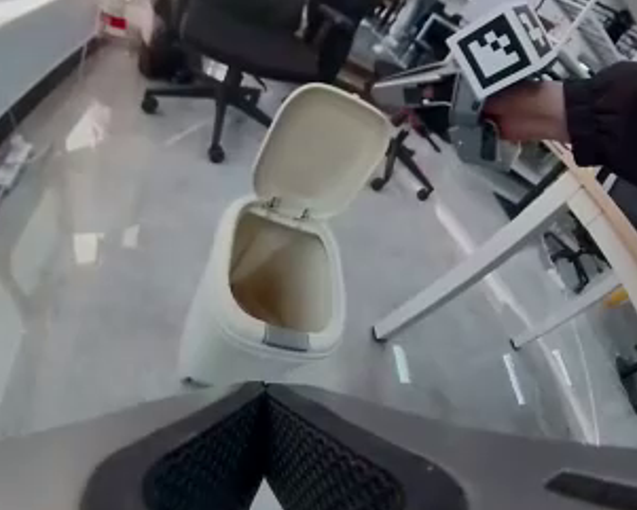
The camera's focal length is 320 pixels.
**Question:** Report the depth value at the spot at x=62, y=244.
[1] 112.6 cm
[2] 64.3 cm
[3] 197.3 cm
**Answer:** 2

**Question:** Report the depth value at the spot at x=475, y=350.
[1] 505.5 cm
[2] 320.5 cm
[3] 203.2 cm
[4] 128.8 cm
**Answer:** 4

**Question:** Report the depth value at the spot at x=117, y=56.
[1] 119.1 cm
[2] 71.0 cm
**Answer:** 1

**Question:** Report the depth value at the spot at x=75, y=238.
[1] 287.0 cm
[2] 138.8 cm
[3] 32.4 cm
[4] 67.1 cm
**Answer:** 4

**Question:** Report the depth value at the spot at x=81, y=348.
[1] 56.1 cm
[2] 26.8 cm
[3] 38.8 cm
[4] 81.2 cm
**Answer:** 1

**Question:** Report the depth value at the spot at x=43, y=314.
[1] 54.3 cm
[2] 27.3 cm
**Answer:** 1

